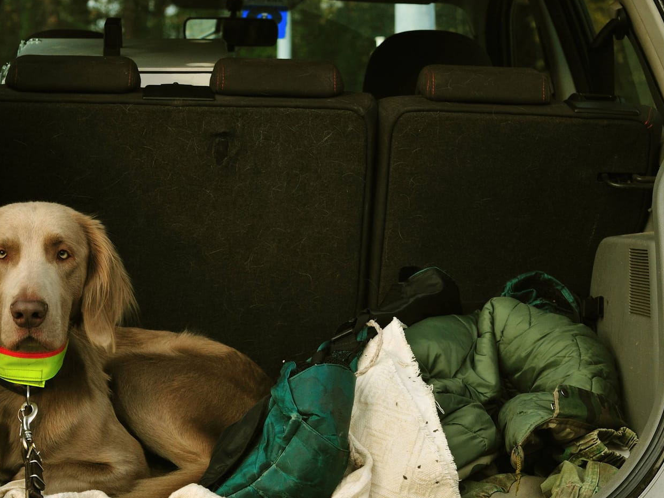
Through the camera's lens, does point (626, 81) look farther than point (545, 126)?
Yes

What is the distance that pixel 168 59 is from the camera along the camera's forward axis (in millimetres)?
4820

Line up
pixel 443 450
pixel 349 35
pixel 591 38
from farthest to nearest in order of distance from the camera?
pixel 349 35 > pixel 591 38 > pixel 443 450

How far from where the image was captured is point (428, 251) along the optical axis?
128 inches

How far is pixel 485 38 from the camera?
15.8 feet

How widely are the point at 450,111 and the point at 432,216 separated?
0.34 metres

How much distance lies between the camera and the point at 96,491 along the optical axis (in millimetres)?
2412

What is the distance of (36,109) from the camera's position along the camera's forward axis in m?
3.00

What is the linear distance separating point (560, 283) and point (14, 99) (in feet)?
5.75

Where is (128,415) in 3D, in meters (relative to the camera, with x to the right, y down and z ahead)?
(-0.61, 0.50, 3.01)

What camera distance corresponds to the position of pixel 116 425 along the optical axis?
282 cm

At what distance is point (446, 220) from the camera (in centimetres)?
322

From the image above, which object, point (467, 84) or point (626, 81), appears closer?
point (467, 84)

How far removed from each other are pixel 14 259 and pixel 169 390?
65 cm

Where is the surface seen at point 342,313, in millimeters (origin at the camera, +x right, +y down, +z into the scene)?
(33, 209, 3266)

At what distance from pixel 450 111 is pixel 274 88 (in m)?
0.54

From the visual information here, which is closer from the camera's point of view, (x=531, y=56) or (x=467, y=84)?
(x=467, y=84)

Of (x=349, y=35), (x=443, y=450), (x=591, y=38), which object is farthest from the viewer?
(x=349, y=35)

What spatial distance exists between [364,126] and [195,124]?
20.2 inches

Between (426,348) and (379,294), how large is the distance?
0.44 meters

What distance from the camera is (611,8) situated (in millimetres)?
3585

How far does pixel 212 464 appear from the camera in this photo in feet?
8.37

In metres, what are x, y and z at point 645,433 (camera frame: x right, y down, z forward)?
(0.65, 0.38, 2.11)
